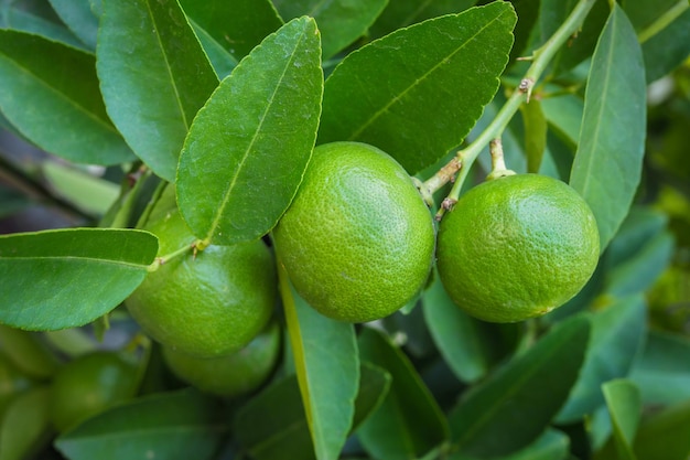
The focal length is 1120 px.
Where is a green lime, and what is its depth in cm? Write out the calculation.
Position in the image: (355, 235)
Endpoints: (348, 142), (364, 321)
Apparent span = √((364 − 348)² + (321 − 142)²) = 180 px
Actual span ≈ 5.0 cm
Depth = focal length × actual span / apparent span = 1120 × 5.0 / 180 = 31.1 cm
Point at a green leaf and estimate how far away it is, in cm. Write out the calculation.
Position in the image: (612, 126)
Endpoints: (603, 249), (621, 9)
Apparent span = √((621 − 603)² + (249 − 9)²) = 241 px
Actual span ≈ 7.6 cm
Depth = focal length × actual span / apparent span = 1120 × 7.6 / 241 = 35.3 cm
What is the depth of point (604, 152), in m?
0.35
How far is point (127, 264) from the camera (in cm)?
31.6
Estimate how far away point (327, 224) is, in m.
0.31
